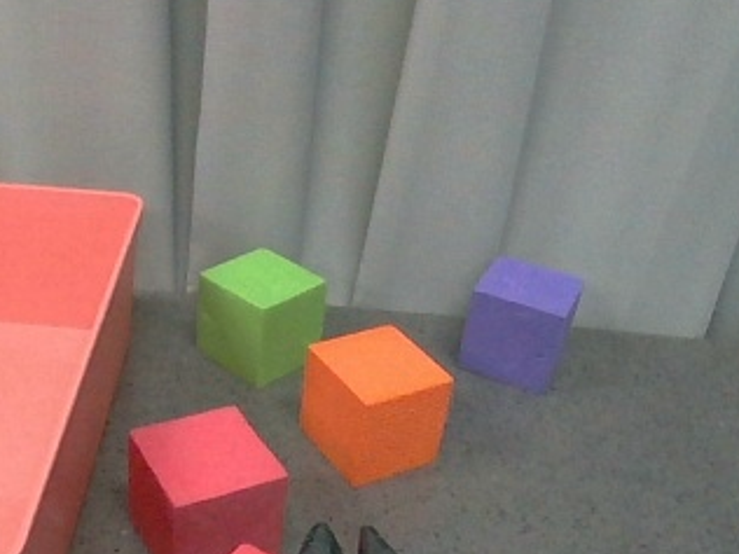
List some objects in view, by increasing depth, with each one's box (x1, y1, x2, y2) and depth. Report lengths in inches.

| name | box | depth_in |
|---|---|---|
| orange cube | [299, 325, 454, 486] | 19.6 |
| green cube | [196, 248, 327, 388] | 22.8 |
| purple cube | [461, 257, 582, 393] | 23.7 |

